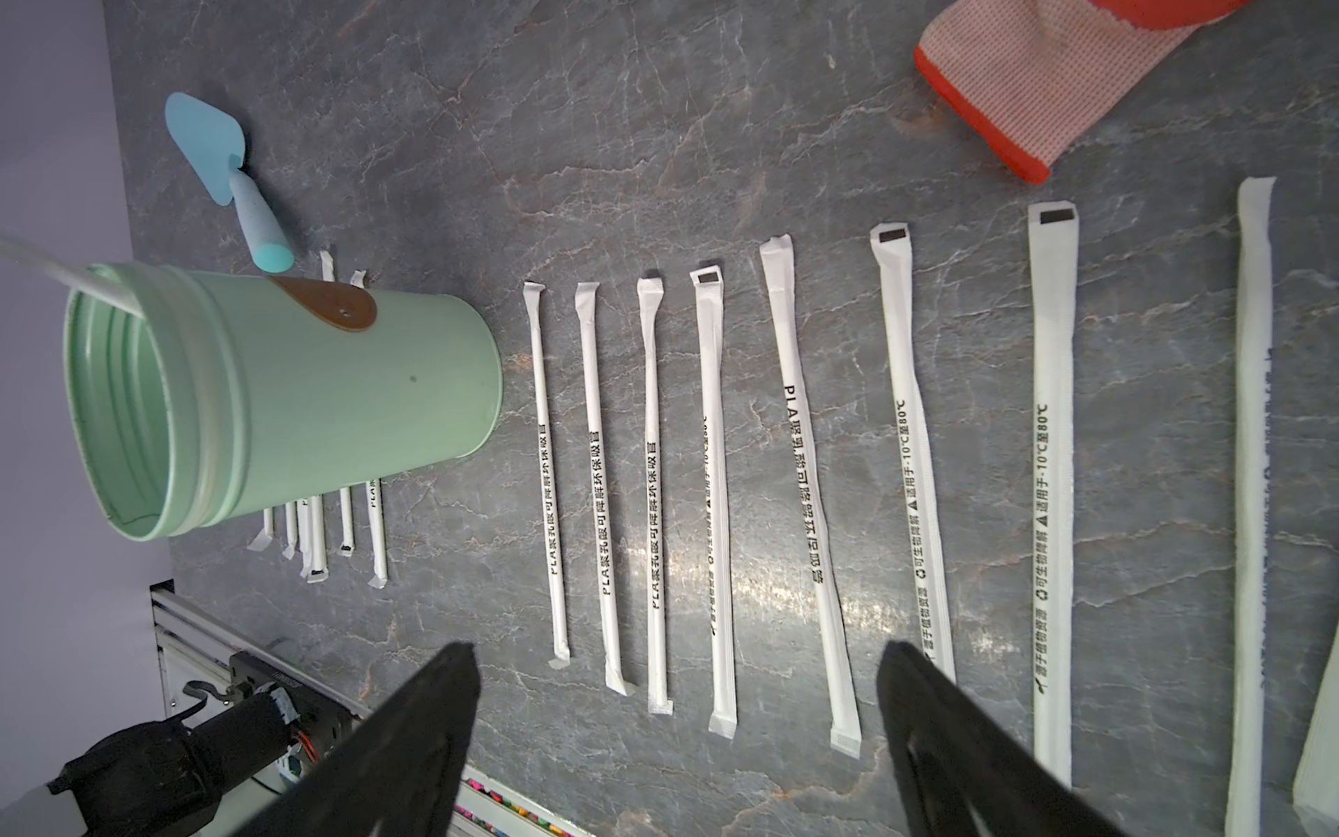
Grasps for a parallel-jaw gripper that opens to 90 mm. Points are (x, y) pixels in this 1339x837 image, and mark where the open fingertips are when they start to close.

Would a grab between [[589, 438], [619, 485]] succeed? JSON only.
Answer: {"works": false, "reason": "slips"}

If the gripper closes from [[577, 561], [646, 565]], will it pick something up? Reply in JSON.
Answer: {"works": true}

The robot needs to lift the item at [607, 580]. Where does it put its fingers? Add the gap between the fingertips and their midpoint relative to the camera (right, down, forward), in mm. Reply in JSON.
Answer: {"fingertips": [[585, 497], [628, 498]], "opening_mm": 30, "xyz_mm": [-39, 50, 275]}

